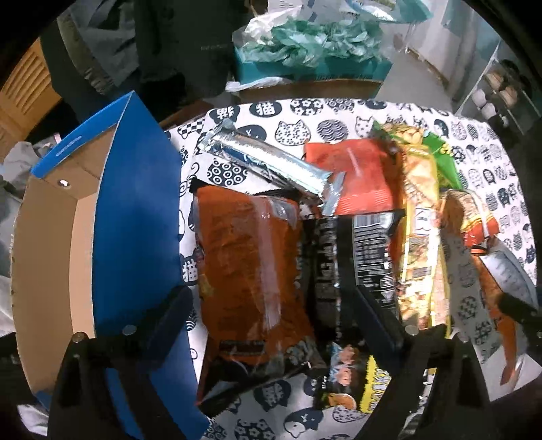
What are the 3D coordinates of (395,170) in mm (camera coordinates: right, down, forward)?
(118, -55, 164)

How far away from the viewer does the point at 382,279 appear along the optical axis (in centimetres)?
12.2

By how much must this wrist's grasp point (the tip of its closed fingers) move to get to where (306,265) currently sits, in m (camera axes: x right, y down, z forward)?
(0.031, -0.004, 0.038)

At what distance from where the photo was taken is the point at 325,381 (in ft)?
0.452

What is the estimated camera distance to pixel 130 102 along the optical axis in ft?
0.360

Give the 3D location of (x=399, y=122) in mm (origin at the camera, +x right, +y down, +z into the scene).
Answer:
(184, -149, 222)

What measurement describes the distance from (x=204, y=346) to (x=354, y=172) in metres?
0.214

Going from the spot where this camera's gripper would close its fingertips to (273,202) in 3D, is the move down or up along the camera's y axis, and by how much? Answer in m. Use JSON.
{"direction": "up", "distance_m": 0.054}

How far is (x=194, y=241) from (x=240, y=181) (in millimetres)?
75

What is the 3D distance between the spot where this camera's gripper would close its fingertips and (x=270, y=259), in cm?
1.8

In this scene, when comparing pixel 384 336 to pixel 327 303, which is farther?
pixel 327 303

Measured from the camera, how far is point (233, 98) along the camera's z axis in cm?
37.2

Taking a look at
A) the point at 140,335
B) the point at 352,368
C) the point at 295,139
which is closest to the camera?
the point at 140,335

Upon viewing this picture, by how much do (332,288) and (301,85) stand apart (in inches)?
15.41

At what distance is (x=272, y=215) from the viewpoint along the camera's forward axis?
140 mm

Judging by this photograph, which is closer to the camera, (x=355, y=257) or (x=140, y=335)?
(x=140, y=335)

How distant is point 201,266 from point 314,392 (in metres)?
0.156

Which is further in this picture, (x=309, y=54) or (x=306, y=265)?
(x=309, y=54)

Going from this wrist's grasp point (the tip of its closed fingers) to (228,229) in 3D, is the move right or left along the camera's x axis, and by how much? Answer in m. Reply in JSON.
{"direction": "left", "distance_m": 0.026}

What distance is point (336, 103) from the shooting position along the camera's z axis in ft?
0.737

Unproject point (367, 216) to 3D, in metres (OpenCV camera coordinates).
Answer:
(0.072, -0.008, 0.140)

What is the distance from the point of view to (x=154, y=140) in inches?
6.02

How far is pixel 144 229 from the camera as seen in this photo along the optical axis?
135 mm

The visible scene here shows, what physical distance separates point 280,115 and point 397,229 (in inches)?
7.20

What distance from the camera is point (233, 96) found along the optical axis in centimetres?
36.4

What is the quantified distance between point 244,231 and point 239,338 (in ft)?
0.217

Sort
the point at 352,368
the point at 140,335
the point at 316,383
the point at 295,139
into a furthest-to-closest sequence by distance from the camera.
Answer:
the point at 295,139 → the point at 316,383 → the point at 352,368 → the point at 140,335
